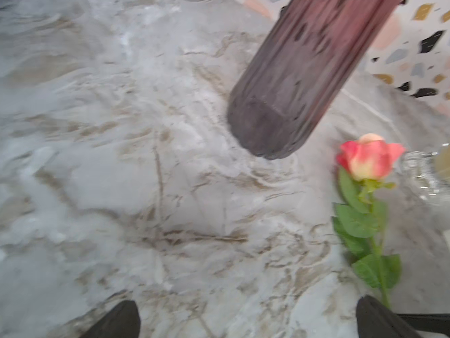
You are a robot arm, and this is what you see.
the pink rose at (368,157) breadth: 6 cm
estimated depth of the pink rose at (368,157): 28 cm
